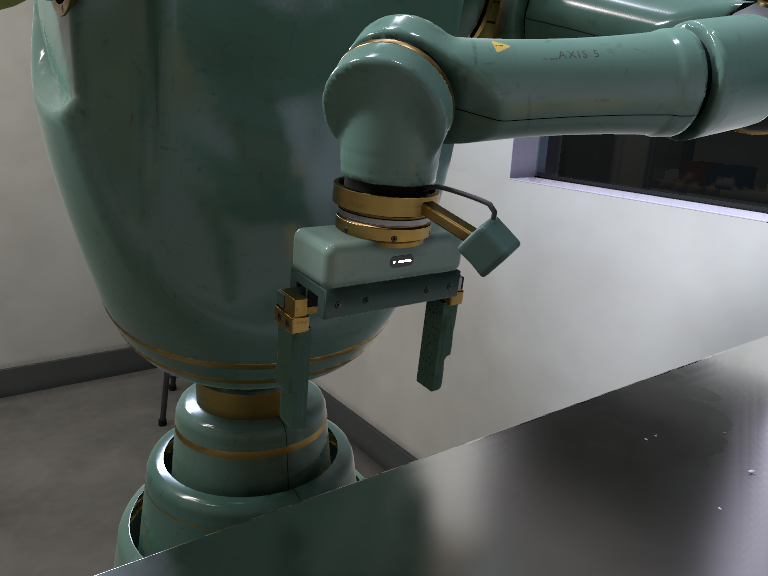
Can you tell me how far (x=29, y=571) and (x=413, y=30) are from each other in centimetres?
150.6

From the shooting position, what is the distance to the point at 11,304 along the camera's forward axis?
2118 millimetres

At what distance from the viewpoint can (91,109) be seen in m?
0.469

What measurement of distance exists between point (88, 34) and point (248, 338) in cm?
26.5

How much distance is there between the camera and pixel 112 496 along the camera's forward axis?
1670mm

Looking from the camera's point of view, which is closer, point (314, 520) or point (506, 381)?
point (314, 520)

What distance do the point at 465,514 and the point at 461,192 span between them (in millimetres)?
211

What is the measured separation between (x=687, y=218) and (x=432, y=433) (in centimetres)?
87.5

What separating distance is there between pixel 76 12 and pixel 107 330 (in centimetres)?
206.0

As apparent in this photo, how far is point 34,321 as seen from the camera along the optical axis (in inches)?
85.52

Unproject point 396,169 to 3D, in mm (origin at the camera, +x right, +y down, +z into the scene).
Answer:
(7, -71, 383)

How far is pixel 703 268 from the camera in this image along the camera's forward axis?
40.28 inches

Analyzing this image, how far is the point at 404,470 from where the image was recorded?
1.545 ft

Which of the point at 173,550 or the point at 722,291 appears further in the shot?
the point at 722,291

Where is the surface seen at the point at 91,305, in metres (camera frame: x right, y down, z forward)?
(-1.035, 0.062, 2.268)

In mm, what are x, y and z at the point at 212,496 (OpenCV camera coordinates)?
(-180, 219, 672)

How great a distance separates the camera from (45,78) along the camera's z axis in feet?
1.733

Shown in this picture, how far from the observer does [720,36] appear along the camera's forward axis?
0.403 metres

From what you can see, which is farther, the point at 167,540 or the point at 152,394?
the point at 152,394

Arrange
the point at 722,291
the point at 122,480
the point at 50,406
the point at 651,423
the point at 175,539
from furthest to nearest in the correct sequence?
the point at 50,406 > the point at 122,480 > the point at 722,291 > the point at 175,539 > the point at 651,423

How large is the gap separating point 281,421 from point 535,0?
49.4 centimetres

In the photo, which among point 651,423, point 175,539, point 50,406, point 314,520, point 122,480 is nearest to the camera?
point 314,520

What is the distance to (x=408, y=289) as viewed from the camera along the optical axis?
1.408ft
